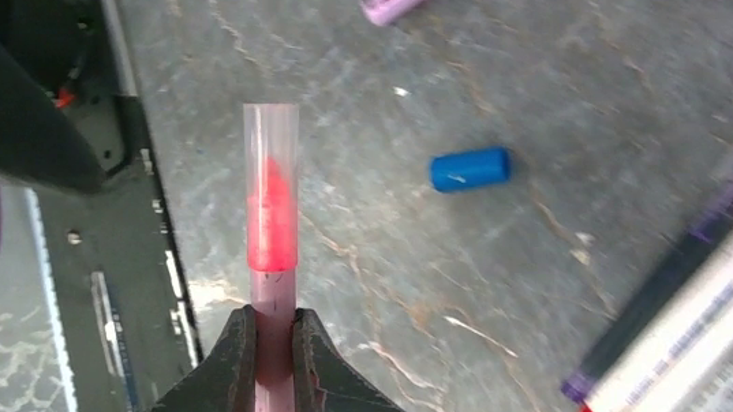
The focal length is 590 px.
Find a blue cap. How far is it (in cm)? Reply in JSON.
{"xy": [462, 171], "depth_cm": 25.0}
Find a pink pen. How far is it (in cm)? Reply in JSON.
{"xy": [268, 119], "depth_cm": 13.3}
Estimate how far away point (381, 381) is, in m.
0.284
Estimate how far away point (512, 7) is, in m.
0.253
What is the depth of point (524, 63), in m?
0.250
